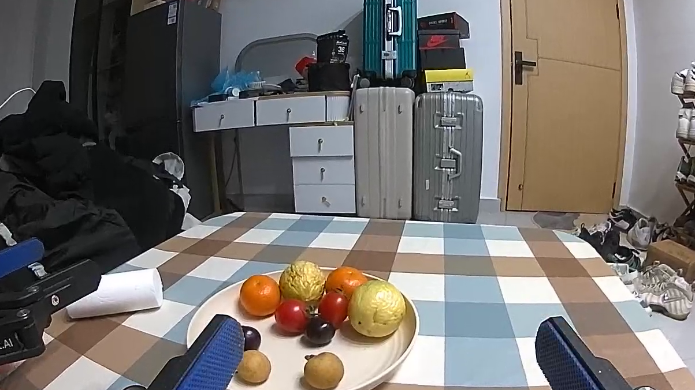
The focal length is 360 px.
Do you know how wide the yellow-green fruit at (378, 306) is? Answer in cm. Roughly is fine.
5 cm
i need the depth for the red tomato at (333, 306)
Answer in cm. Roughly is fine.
32 cm
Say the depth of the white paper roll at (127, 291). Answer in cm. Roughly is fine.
31 cm
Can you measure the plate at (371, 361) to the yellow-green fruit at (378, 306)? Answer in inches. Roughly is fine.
2 in
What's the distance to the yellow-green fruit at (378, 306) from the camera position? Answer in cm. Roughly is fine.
30 cm
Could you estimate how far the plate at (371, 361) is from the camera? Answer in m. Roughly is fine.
0.28 m
